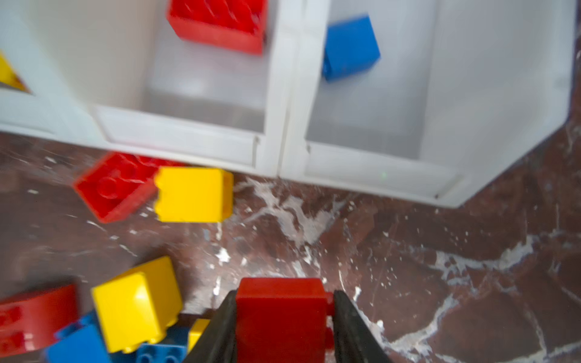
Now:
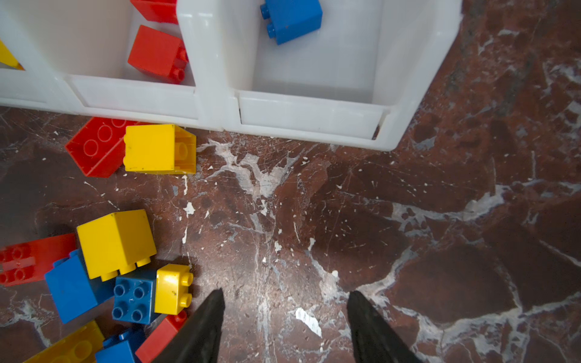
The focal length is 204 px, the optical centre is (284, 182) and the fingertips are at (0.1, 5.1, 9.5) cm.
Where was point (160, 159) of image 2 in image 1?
[205, 209]
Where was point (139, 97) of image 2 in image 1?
[184, 138]
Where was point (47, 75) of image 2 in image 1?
[64, 104]
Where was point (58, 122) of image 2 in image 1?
[54, 147]
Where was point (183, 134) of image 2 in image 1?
[227, 177]
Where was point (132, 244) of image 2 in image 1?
[162, 305]
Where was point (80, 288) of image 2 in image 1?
[92, 361]
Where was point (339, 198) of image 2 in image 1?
[385, 245]
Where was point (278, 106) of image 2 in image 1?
[349, 161]
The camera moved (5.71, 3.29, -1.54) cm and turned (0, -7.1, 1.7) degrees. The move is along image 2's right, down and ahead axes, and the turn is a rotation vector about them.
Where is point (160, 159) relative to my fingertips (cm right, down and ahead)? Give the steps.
In image 1: (205, 209)
Lens distortion: small
Corrected for the turn = (205, 209) rotated by (0, 7.1, -1.7) degrees = (234, 210)
Disparity in x = 234 - 160 = 74 px
Pixels from centre = 234 - 284 = -50 px
Depth = (focal length * move right - pixels from centre * move ahead) / disparity = (204 * 5.71 - (-50) * (-1.54)) / 74 = (1164.84 - 77) / 74 = 1087.84 / 74 = 14.7 cm
Right of the camera ≈ -8.9 cm
Down from the camera ≈ -1.5 cm
From the fingertips = (right, down, depth) - fingertips = (-8.9, -1.5, 14.7) - (0.1, 5.1, 9.5) = (-9.0, -6.6, 5.2) cm
Between the fingers? no
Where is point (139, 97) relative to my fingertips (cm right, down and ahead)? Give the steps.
In image 1: (184, 138)
Lens distortion: small
Corrected for the turn = (184, 138) rotated by (0, 7.1, -1.7) degrees = (213, 143)
Disparity in x = 213 - 139 = 74 px
Pixels from centre = 213 - 284 = -71 px
Depth = (focal length * move right - pixels from centre * move ahead) / disparity = (204 * 5.71 - (-71) * (-1.54)) / 74 = (1164.84 - 109.34) / 74 = 1055.5 / 74 = 14.3 cm
Right of the camera ≈ -10.2 cm
Down from the camera ≈ -5.5 cm
From the fingertips = (right, down, depth) - fingertips = (-10.2, -5.5, 14.3) - (0.1, 5.1, 9.5) = (-10.3, -10.6, 4.8) cm
Between the fingers? no
